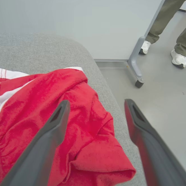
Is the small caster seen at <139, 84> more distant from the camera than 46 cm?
Yep.
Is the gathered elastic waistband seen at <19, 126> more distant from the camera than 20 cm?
Nope.
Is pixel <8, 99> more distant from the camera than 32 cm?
Nope.
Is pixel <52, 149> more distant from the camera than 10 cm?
Nope.
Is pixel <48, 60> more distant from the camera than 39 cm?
Nope.
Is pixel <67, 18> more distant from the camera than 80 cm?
Nope.
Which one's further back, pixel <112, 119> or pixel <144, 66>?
pixel <144, 66>
